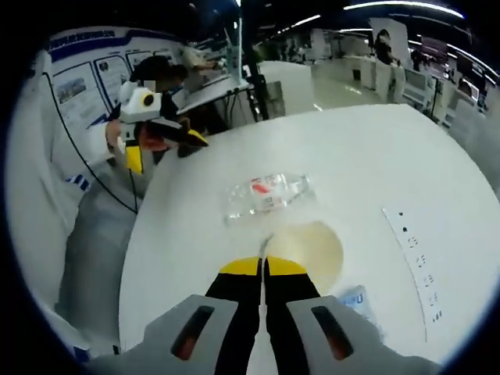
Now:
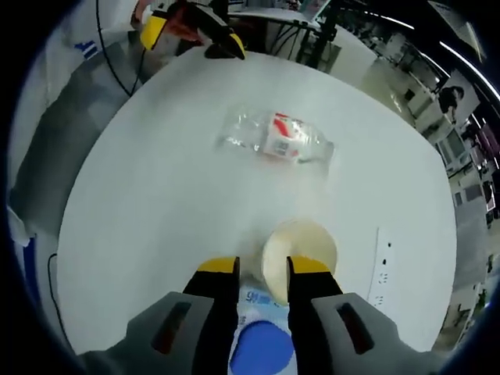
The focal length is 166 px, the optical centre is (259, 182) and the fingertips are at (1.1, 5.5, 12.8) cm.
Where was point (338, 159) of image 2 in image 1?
[320, 181]
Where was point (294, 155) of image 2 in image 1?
[280, 201]
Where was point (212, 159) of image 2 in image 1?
[225, 236]
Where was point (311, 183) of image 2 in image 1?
[306, 212]
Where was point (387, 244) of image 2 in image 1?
[398, 214]
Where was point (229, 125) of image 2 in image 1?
[226, 206]
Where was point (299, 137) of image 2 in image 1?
[277, 187]
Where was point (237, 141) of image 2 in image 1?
[236, 214]
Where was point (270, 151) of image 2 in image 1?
[263, 208]
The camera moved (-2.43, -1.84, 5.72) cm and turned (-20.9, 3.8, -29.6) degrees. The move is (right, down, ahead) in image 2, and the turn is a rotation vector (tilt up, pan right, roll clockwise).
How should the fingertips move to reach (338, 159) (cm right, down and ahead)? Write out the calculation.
Match in image 1: (320, 181)
Lens distortion: too large to triangulate
Estimated depth ≈ 26.9 cm
Right of the camera ≈ 14.1 cm
Down from the camera ≈ -4.0 cm
From the fingertips = (right, down, depth) - fingertips = (14.1, -4.0, 26.9) - (1.1, 5.5, 12.8) = (13.0, -9.5, 14.1) cm
If I closed now, would that point be between the fingertips? no
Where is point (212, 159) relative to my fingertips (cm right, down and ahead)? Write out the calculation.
Match in image 1: (225, 236)
Lens distortion: small
Corrected for the turn = (225, 236) rotated by (20.9, -3.8, 29.6) degrees = (208, 150)
Disparity in y = 150 - 159 = -9 px, too small to triangulate
Estimated depth ≈ 23.3 cm
Right of the camera = (x - centre x) × depth / focal length = (212 - 259) × 23.3 / 166 = -6.6 cm
Down from the camera = (y - centre y) × depth / focal length = (159 - 182) × 23.3 / 166 = -3.2 cm
From the fingertips = (right, down, depth) - fingertips = (-6.6, -3.2, 23.3) - (1.1, 5.5, 12.8) = (-7.7, -8.7, 10.5) cm
If I closed now, would that point be between the fingertips? no
